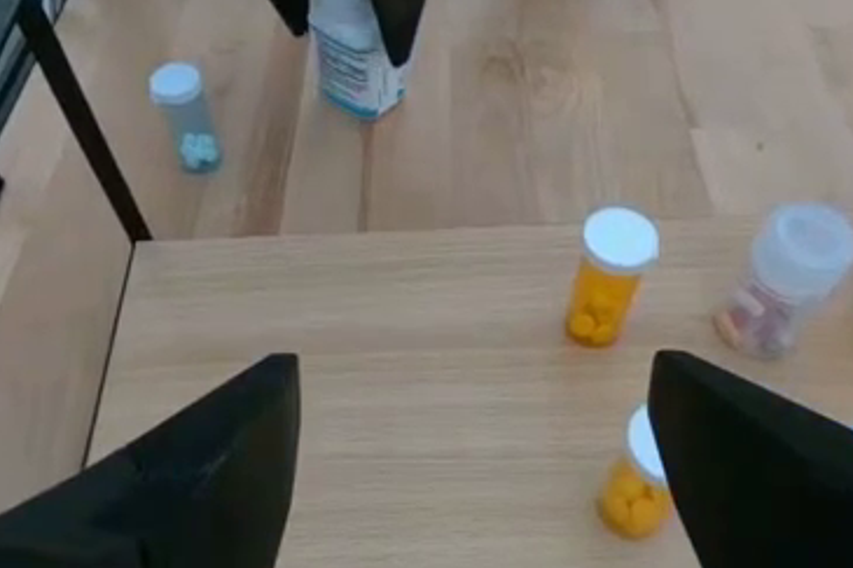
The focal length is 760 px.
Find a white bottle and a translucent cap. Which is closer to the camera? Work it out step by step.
White bottle: pixel (363, 85), depth: about 44.4 cm
Translucent cap: pixel (805, 251), depth: about 26.2 cm
Depths: 26.2 < 44.4
Closer: translucent cap
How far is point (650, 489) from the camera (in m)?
0.241
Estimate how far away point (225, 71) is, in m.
0.492
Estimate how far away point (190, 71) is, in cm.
40.0
